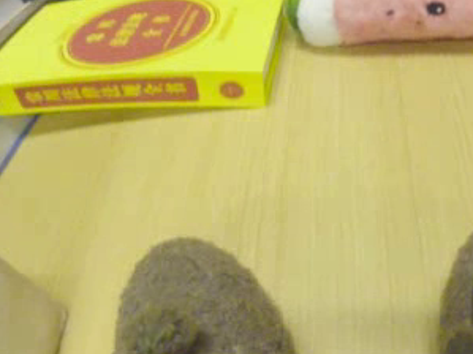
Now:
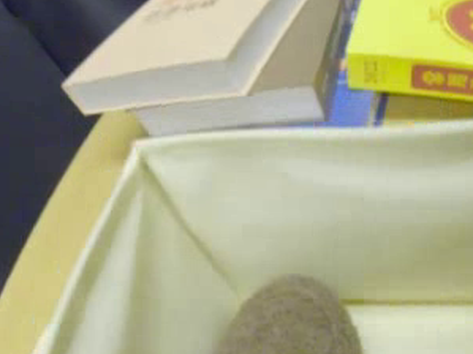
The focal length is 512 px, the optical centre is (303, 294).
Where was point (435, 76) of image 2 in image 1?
[35, 95]
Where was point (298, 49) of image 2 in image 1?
out of view
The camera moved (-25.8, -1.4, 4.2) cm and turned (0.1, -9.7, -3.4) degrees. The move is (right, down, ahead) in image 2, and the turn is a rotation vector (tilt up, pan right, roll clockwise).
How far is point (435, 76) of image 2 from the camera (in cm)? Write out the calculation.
Match in image 1: (35, 95)
Lens distortion: too large to triangulate
Estimated depth ≈ 34.8 cm
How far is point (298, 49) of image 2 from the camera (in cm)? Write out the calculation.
Match in image 1: out of view, so can't triangulate
Estimated depth ≈ 36.6 cm
